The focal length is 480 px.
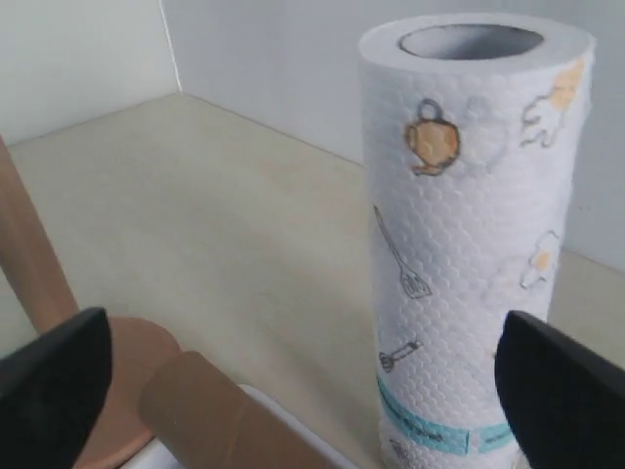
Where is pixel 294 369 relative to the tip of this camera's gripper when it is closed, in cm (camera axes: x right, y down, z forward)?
(-1.2, 8.3, 23.7)

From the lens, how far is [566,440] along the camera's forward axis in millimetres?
94

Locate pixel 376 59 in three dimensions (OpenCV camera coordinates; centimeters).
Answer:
(2.1, -5.1, 15.8)

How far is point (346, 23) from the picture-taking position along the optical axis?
0.525 metres

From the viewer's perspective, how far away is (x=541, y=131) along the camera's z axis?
14.8 cm

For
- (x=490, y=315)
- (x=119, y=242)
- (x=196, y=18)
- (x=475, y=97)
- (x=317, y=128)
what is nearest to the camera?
(x=475, y=97)

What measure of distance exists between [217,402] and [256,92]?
529mm

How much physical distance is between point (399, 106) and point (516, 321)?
3.00 inches

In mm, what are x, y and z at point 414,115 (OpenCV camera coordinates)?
(33, -32, 154)

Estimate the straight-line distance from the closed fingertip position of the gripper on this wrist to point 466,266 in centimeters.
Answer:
8.1

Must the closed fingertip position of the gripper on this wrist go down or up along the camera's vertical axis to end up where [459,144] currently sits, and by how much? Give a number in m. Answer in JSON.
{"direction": "up", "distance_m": 0.054}

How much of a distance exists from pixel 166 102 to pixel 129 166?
0.248 meters

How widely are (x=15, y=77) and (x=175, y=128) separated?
0.777 ft

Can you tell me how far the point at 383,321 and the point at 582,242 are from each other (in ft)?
0.987

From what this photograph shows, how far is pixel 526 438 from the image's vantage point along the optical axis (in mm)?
108

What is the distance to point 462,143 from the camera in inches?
5.93

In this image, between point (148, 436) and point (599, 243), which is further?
point (599, 243)

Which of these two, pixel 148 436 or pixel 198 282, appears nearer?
pixel 148 436

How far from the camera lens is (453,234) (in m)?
0.170

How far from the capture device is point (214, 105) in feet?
2.728

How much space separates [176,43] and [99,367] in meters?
0.814

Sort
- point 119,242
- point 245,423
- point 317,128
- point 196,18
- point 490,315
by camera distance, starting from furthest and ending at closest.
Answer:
point 196,18
point 317,128
point 119,242
point 245,423
point 490,315

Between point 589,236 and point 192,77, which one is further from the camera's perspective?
point 192,77

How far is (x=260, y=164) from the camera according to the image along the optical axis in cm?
63.8

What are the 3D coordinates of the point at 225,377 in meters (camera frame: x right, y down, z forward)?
(-0.051, 0.097, 0.287)

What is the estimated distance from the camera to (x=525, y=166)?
0.504ft

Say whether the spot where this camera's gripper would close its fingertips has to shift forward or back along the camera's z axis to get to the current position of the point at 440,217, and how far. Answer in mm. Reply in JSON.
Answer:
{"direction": "forward", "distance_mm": 49}
